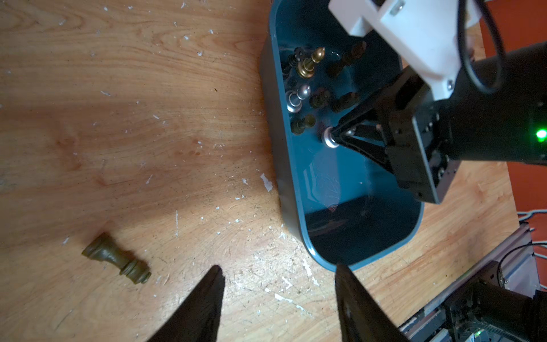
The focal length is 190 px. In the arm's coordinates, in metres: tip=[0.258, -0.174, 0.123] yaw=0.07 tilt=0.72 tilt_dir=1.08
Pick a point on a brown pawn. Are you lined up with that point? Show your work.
Brown pawn: pixel (101, 251)
Going straight down, the gripper lands at: (231, 232)
Gap right in the image ≈ -0.098 m
Gap up in the image ≈ -0.002 m
Image right, in the arm's axes = (cos(yaw), sin(yaw)) = (cos(0.07), sin(0.07)) = (0.998, 0.070)
Image up, in the arm's axes = (-sin(yaw), cos(yaw)) = (-0.070, 0.998)
Move = gap right × image right + gap up × image up = -0.098 × (0.998, 0.070) + (-0.002) × (-0.070, 0.998) = (-0.098, -0.009) m
Target = tip + move = (0.258, -0.174) + (-0.098, -0.009) = (0.160, -0.183) m
Length of the move = √((-0.098)² + (-0.009)²) = 0.098 m
Lined up (within 0.02 m)? 0.098 ≥ 0.02, so no
